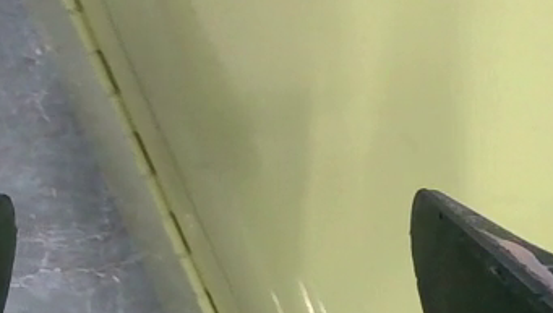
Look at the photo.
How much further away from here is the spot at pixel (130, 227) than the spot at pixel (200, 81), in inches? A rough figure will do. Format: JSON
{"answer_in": 7}

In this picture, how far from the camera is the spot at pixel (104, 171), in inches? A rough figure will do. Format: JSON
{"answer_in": 14}

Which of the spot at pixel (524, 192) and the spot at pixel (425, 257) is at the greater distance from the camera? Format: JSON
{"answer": "spot at pixel (524, 192)"}

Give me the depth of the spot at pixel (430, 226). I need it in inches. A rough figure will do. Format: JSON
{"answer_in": 5}

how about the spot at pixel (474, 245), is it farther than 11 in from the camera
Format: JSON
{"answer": false}

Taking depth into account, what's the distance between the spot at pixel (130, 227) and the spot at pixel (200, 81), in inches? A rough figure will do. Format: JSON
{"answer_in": 8}

